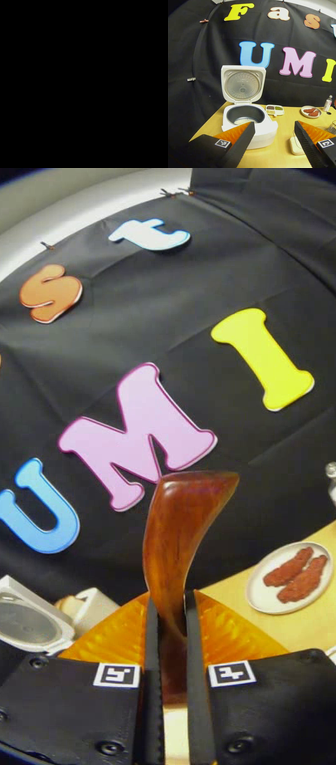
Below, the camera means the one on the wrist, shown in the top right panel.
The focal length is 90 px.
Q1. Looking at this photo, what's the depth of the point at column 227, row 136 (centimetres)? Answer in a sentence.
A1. The estimated depth of the point at column 227, row 136 from the camera is 9.8 centimetres.

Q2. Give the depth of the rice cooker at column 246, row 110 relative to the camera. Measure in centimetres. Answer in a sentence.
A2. From where the picture was taken, the rice cooker at column 246, row 110 is about 54.9 centimetres away.

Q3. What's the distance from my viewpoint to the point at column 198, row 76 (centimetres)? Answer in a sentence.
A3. The z-distance from the camera to the point at column 198, row 76 is 87.5 centimetres.

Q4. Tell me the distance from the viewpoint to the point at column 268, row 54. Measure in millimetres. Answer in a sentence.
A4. Seen from the camera, the point at column 268, row 54 lies at a depth of 783 millimetres.

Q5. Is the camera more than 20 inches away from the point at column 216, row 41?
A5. Yep.

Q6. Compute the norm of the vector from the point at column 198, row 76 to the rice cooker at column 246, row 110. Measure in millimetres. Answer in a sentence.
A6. The segment joining the point at column 198, row 76 and the rice cooker at column 246, row 110 has a length of 711 millimetres.

